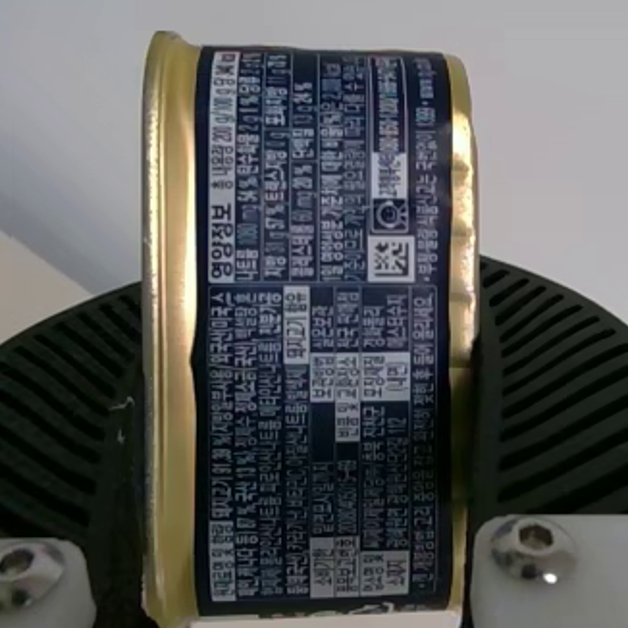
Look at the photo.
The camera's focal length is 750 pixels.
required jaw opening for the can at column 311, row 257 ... 0.046m
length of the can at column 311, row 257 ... 0.080m
